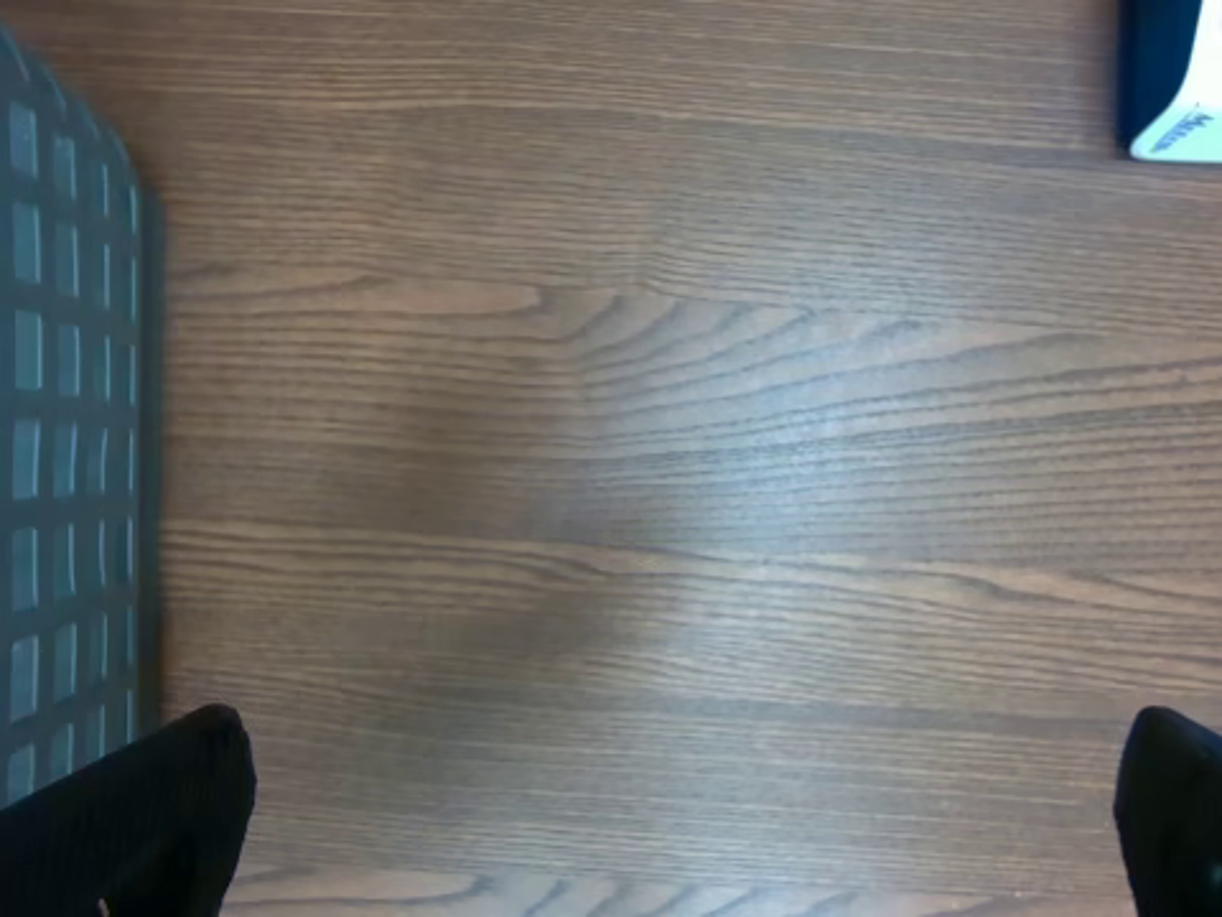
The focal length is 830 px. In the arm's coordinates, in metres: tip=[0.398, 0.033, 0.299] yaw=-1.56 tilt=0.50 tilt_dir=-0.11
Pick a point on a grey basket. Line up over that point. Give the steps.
Grey basket: pixel (8, 258)
Going straight down, the gripper lands at: (626, 554)
Offset right in the picture ≈ -0.203 m
Offset up in the picture ≈ 0.104 m
Picture right, in the arm's axes = (cos(yaw), sin(yaw)) = (cos(-1.56), sin(-1.56)) = (0.011, -1.000)
Picture up, in the arm's axes = (-sin(yaw), cos(yaw)) = (1.000, 0.011)
Move = offset right * picture right + offset up * picture up = -0.203 * (0.011, -1.000) + 0.104 * (1.000, 0.011) = (0.102, 0.204) m
Target = tip + move = (0.398, 0.033) + (0.102, 0.204) = (0.500, 0.237) m
Length of the move = sqrt(0.102^2 + 0.204^2) = 0.228 m
Lined up already (within 0.02 m)? 0.228 >= 0.02, so no
